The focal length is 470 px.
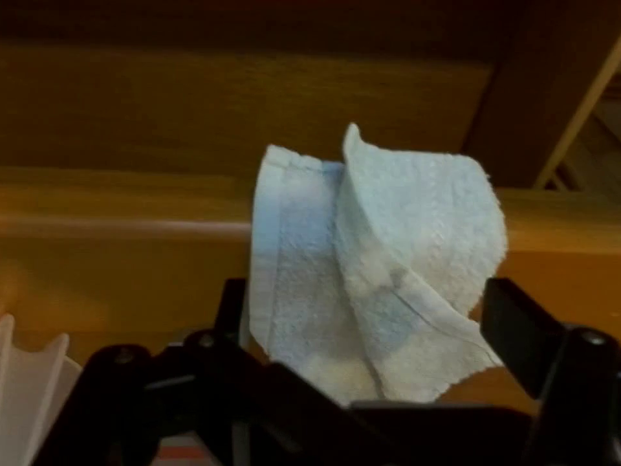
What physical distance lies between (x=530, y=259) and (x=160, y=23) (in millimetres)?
330

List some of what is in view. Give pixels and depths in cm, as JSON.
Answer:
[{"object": "drawer", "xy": [153, 110], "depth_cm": 44.0}, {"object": "pale blue cloth", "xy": [309, 258], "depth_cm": 23.4}]

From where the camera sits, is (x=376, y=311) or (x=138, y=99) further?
(x=138, y=99)

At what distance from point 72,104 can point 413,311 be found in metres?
0.364

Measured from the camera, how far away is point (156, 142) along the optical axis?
0.464 meters

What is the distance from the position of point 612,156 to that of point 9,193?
44.6 cm

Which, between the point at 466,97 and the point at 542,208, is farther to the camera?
the point at 466,97

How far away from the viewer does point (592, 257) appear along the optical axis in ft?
0.850

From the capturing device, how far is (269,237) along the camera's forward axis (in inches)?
8.93

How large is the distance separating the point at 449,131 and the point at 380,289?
0.295m

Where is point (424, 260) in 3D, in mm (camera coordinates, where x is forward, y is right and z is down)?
(242, 57, 14)

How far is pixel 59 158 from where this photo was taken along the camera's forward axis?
46.6 cm

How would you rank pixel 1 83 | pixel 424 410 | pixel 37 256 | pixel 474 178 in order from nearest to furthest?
pixel 424 410
pixel 37 256
pixel 474 178
pixel 1 83

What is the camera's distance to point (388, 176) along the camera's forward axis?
0.813 ft

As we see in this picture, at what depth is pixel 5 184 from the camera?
0.219 metres

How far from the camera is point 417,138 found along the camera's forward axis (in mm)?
487

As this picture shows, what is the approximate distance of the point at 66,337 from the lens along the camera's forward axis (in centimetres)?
26.2

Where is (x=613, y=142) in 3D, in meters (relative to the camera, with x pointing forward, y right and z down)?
(0.434, 0.263, -0.079)
